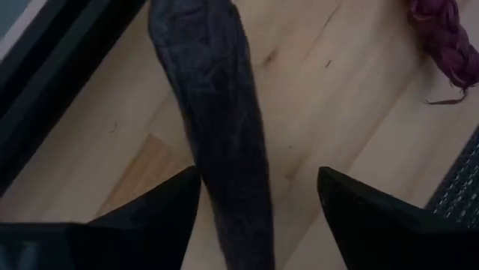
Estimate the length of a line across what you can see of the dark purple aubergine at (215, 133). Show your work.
Actual size ≈ 3.1 cm
Edges: (189, 142), (261, 119)
Apparent size = √((261 - 189)² + (142 - 119)²) = 76 px
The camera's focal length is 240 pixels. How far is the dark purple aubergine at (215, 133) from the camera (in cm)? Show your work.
Distance from the camera = focal length × actual size / apparent size = 240 × 3.1 / 76 = 9.8 cm
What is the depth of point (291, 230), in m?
0.118
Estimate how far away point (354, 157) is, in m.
0.121
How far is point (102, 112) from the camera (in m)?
0.110
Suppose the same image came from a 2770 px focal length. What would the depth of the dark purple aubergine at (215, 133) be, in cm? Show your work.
Distance from the camera = focal length × actual size / apparent size = 2770 × 3.1 / 76 = 113.0 cm
